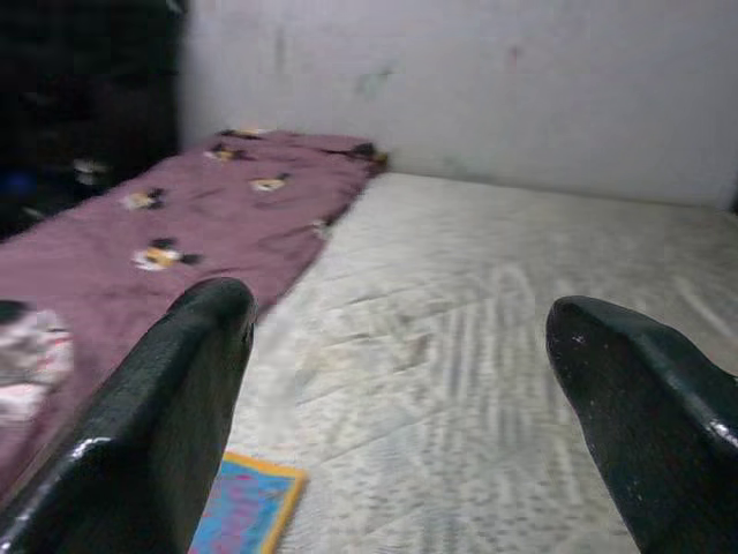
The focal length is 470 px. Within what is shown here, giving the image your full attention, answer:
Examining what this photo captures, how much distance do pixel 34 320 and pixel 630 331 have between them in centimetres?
69.3

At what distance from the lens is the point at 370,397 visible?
641mm

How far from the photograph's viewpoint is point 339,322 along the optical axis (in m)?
0.791

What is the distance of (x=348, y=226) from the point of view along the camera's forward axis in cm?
114.1

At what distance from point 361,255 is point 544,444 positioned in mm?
551

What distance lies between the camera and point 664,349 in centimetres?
7.1

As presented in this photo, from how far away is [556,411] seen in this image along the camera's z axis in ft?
2.091

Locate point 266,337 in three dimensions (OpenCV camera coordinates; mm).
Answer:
(-167, 95, 746)

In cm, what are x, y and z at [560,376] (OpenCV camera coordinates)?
(4.0, 2.1, 9.9)

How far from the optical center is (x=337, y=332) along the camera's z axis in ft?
2.507

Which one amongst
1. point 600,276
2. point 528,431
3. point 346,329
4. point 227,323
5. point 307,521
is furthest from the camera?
point 600,276

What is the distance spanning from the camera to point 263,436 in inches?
22.65

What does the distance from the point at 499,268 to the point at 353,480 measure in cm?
60.7

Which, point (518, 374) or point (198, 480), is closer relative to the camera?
point (198, 480)

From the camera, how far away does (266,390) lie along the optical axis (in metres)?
0.642

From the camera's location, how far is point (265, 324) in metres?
0.774

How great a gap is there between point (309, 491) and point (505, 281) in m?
0.595

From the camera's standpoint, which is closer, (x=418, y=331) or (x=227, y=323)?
(x=227, y=323)

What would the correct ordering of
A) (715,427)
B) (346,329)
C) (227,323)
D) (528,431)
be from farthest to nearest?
1. (346,329)
2. (528,431)
3. (227,323)
4. (715,427)

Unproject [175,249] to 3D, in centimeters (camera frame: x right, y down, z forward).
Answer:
(-39.6, -5.6, 94.8)

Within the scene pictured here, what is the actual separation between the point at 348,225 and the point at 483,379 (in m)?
0.581

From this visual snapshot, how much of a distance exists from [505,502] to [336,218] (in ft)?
2.629

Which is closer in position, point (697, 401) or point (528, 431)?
point (697, 401)
